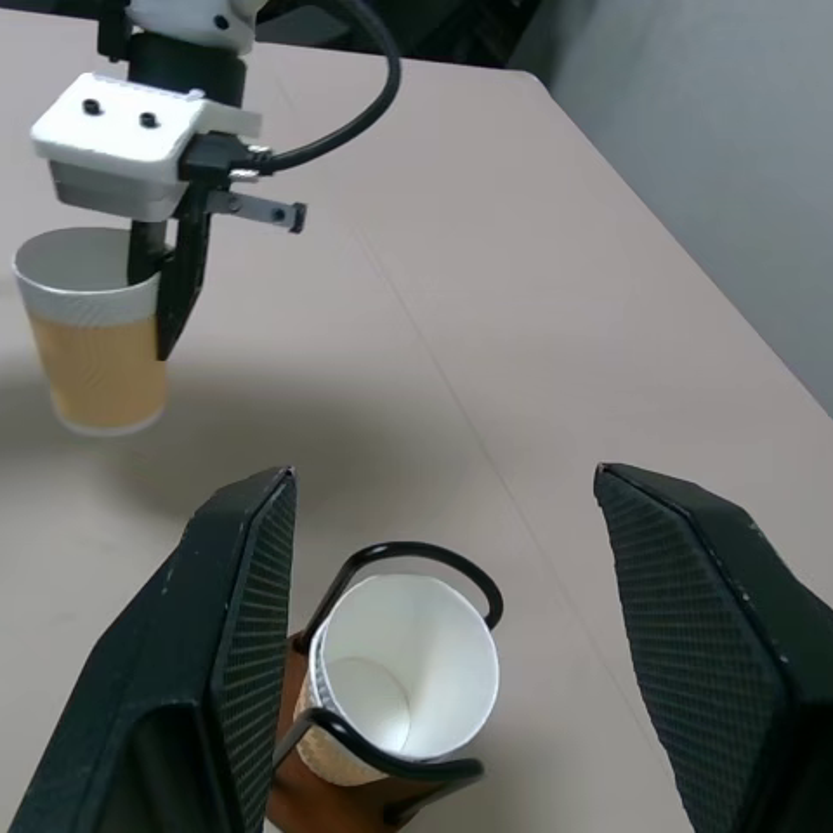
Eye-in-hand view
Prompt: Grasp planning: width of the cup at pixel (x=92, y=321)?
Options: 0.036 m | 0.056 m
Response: 0.056 m

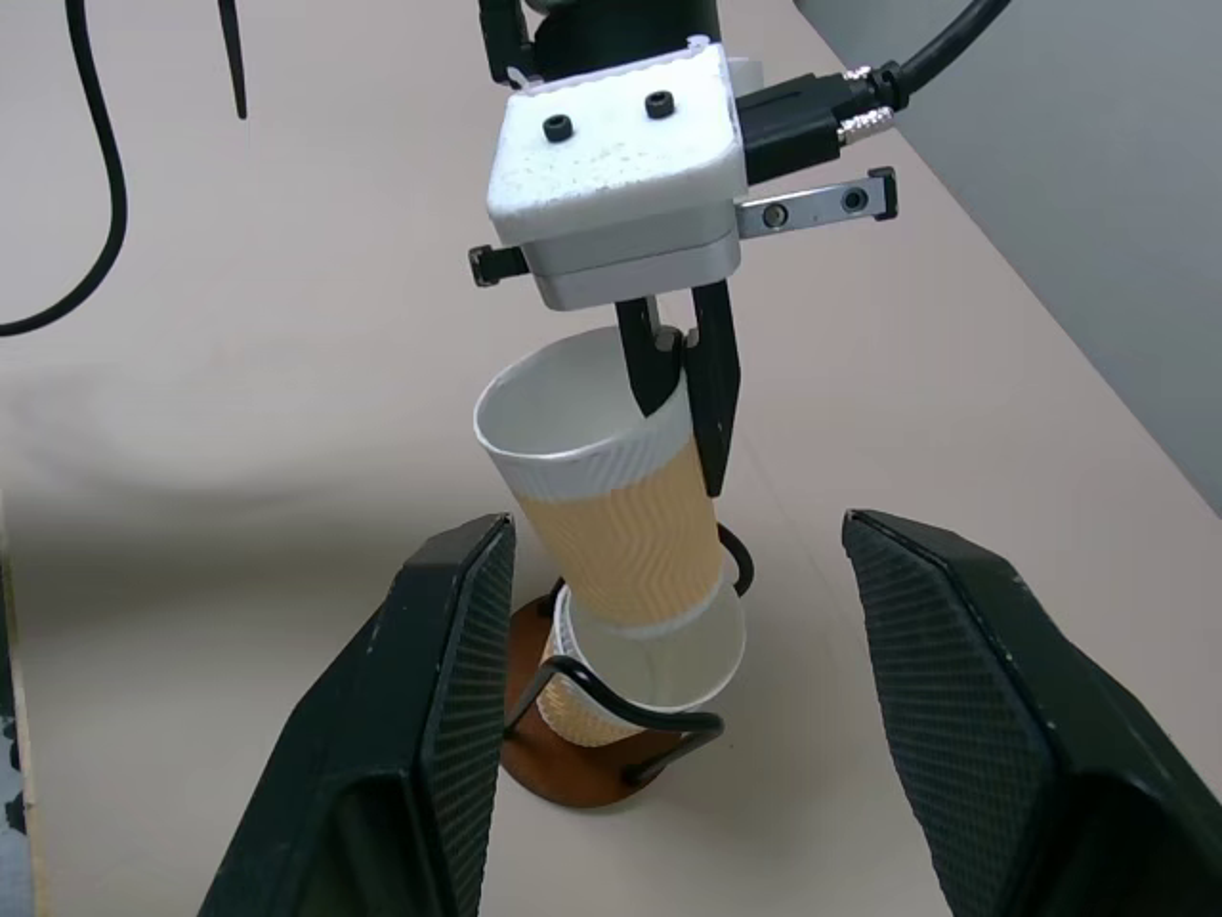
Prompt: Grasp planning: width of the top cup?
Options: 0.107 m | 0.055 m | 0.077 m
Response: 0.055 m

